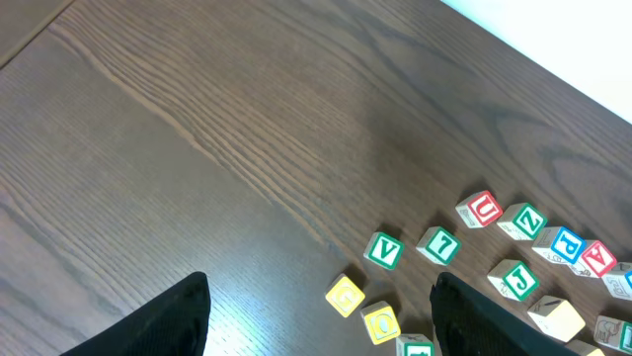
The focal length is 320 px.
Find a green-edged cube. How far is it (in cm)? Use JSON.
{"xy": [385, 248], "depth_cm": 33.4}
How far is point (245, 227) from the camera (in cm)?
36.5
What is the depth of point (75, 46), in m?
0.405
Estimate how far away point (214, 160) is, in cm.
38.0
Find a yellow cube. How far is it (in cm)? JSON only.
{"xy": [346, 296], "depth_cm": 32.6}
